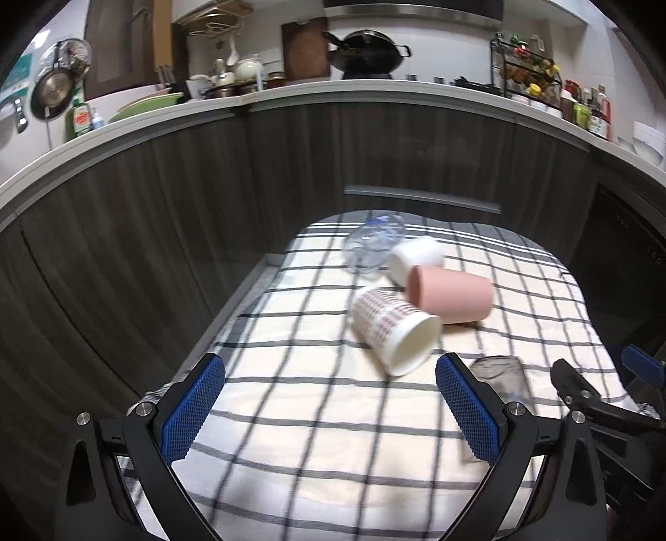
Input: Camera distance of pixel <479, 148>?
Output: 65 centimetres.
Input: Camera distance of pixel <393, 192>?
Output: 85 centimetres.
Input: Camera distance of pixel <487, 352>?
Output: 27 centimetres.
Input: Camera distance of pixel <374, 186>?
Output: 86 centimetres.
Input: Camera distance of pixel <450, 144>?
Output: 68 centimetres.
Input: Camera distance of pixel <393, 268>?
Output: 36 centimetres.
